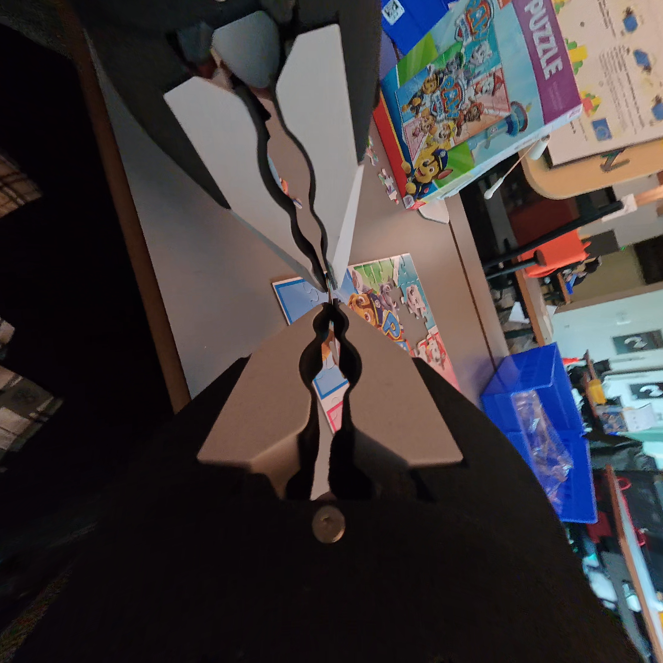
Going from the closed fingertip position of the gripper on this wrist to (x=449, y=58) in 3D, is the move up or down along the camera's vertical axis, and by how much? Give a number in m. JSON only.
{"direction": "up", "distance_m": 0.327}

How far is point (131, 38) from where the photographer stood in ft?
0.284

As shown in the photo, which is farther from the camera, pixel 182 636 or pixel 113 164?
pixel 113 164

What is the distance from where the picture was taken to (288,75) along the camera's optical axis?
0.310 ft

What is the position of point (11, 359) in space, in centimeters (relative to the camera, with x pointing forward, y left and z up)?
(18.5, 21.3, -1.9)

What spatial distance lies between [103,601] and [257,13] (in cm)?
15.8

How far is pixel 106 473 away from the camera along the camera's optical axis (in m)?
0.227

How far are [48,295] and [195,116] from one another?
20.2cm

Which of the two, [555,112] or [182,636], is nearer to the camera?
[182,636]

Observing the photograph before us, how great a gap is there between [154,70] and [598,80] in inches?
22.79

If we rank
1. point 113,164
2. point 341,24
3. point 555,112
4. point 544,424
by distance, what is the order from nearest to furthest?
point 341,24 → point 113,164 → point 555,112 → point 544,424

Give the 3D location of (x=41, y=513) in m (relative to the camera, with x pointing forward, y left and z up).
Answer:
(0.204, 0.212, -0.134)

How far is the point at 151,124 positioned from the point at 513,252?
1614 mm

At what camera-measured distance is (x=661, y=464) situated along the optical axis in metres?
4.947

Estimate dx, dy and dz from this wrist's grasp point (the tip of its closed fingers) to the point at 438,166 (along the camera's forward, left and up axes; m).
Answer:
(0.237, -0.149, 0.217)

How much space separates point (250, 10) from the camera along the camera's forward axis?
0.091m

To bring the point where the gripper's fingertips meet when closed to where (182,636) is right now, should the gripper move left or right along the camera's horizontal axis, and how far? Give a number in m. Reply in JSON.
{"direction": "left", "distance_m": 0.021}

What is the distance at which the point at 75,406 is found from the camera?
20.8cm

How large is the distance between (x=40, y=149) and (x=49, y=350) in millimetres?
172

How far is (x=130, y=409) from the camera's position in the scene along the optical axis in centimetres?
23.6

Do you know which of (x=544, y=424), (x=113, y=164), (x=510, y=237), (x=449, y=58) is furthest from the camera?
(x=510, y=237)

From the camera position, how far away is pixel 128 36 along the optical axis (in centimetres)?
8.6

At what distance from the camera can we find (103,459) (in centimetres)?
22.3

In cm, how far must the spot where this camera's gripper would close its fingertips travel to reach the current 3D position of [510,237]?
159.8

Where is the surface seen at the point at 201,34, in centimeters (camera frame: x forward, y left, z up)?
(8.7, 4.1, 9.3)

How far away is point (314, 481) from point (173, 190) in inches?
8.28
